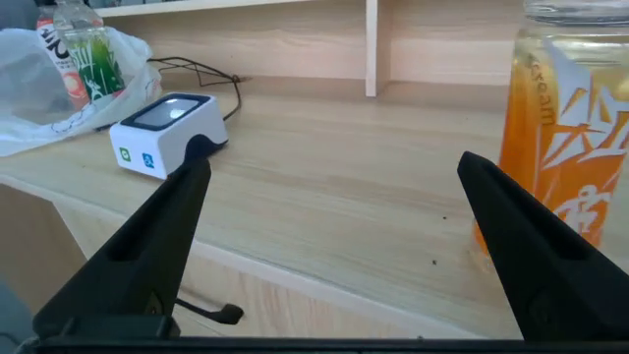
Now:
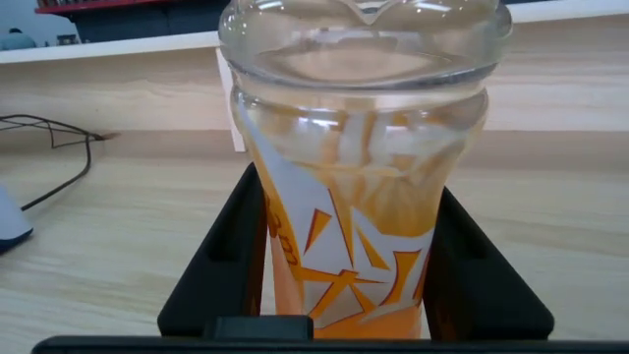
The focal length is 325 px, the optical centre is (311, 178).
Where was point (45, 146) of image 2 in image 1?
[195, 84]
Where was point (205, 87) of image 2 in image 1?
[336, 37]
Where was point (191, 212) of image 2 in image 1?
[347, 138]
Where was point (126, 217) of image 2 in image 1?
[294, 138]
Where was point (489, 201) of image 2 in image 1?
out of view
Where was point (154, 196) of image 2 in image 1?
[310, 124]
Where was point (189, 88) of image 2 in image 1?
[320, 38]
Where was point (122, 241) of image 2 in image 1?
[300, 153]
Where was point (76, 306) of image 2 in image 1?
[288, 189]
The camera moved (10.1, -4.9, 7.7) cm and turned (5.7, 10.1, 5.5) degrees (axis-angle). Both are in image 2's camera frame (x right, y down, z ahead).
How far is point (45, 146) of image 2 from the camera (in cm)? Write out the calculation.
Match in image 1: (195, 84)
Lens distortion: small
With the camera's turn undone = (195, 84) rotated by (-5.7, -10.1, -5.5) degrees = (121, 127)
Shift in x = 121 - 45 = 76 px
Pixels from centre = 121 - 311 = -190 px
Depth = (focal length × move right - pixels from centre × move ahead) / shift = (325 × 10.1 - (-190) × 7.7) / 76 = (3282.5 - (-1463)) / 76 = 4745.5 / 76 = 62.4 cm
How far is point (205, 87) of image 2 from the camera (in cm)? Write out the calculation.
Match in image 1: (336, 37)
Lens distortion: small
With the camera's turn undone = (336, 37) rotated by (-5.7, -10.1, -5.5) degrees = (267, 74)
Shift in x = 267 - 205 = 62 px
Pixels from centre = 267 - 311 = -44 px
Depth = (focal length × move right - pixels from centre × move ahead) / shift = (325 × 10.1 - (-44) × 7.7) / 62 = (3282.5 - (-338.8)) / 62 = 3621.3 / 62 = 58.4 cm
